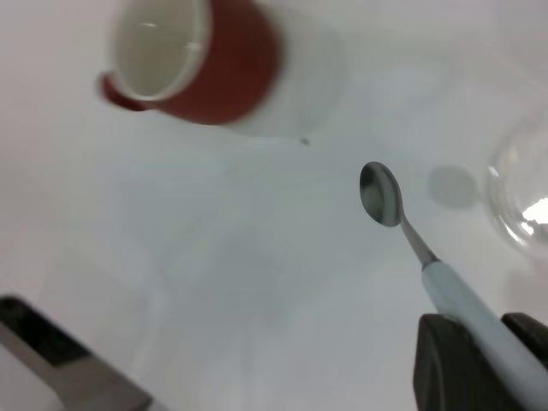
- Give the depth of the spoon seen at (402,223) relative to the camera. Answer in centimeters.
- Maybe 32.4 cm.
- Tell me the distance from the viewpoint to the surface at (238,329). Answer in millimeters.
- That's 388 mm.
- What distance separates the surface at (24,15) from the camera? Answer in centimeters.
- Somewhere near 50.8 cm.
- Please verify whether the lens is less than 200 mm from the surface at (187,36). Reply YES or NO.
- NO.
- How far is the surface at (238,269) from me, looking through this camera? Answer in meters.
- About 0.387 m.
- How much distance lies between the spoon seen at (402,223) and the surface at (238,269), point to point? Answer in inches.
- Roughly 5.1 in in a straight line.
